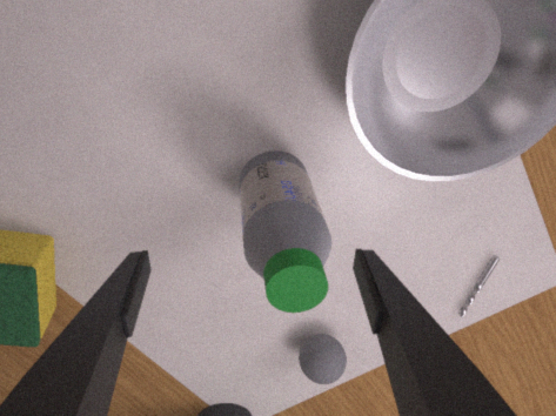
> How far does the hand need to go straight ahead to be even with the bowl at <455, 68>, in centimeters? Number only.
15.4
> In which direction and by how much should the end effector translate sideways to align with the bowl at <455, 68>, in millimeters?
right: 124
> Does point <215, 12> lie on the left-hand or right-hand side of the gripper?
left
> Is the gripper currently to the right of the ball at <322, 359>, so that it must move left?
No
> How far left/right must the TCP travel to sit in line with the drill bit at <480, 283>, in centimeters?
right: 18.7
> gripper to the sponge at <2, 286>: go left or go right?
left
